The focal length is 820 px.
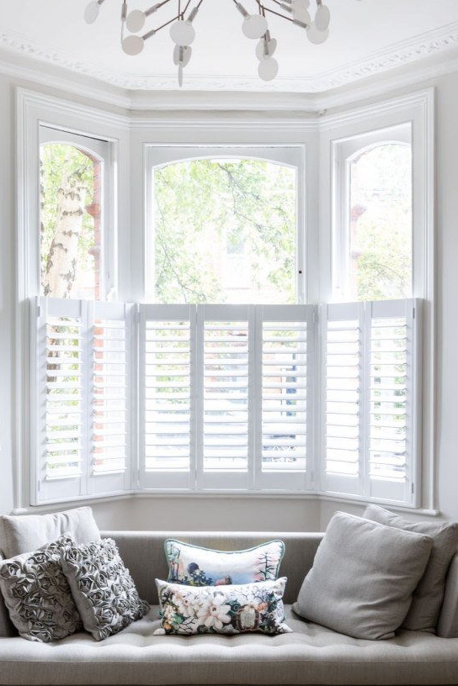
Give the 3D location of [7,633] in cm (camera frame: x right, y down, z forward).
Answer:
(-91, 120, 332)

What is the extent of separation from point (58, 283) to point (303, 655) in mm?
2303

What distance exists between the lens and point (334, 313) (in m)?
4.47

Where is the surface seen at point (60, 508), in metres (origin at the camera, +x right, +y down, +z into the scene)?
(-0.87, 0.85, 4.19)

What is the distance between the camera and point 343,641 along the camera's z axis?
3247 mm

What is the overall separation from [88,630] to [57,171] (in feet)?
7.78

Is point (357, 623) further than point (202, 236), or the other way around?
point (202, 236)

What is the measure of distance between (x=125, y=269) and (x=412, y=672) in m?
2.61

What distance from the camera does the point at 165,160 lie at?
4693 millimetres

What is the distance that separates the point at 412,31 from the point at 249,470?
2.33 m

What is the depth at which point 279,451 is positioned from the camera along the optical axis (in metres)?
4.47

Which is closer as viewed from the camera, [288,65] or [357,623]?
[357,623]

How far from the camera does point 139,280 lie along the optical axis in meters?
4.60

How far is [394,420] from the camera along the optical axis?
4.13m

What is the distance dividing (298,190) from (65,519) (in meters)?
2.22

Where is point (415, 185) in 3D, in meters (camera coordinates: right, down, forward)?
(0.94, -0.79, 4.24)

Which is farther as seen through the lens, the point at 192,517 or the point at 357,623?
the point at 192,517

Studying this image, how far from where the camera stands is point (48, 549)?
3428mm

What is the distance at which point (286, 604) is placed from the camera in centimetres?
378

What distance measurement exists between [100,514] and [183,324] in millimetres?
1116

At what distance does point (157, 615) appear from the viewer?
11.9 feet
